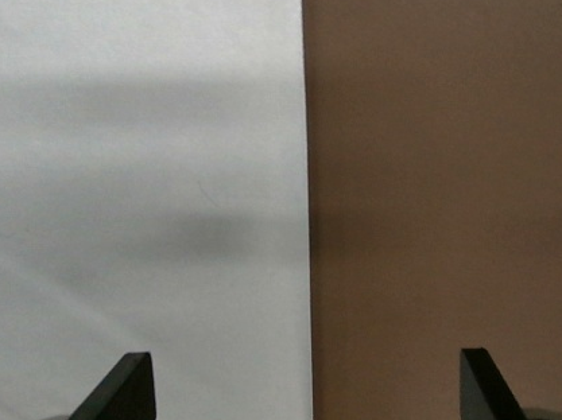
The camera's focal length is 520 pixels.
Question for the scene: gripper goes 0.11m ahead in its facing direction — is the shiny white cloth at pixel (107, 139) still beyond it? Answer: Yes
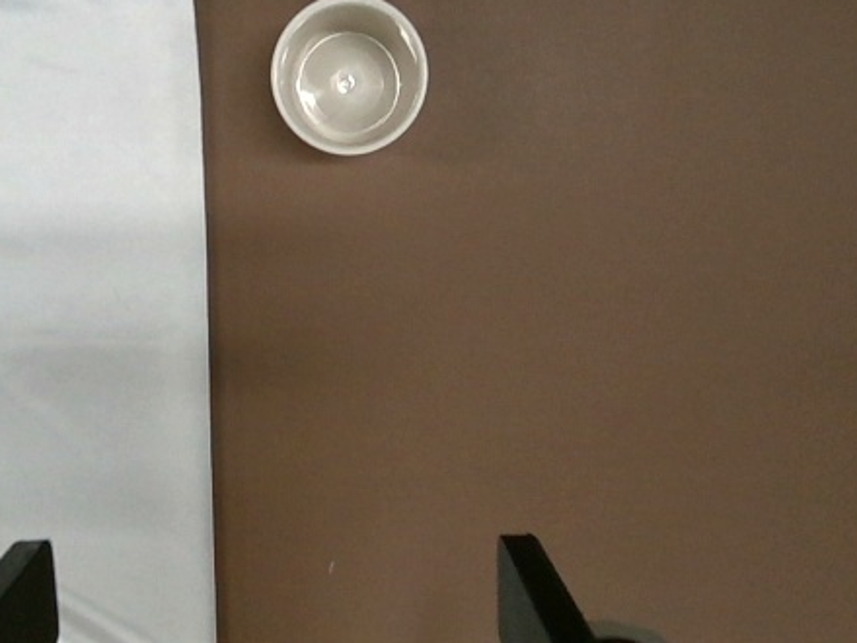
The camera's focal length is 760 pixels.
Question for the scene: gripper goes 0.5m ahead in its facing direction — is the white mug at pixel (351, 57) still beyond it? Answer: No
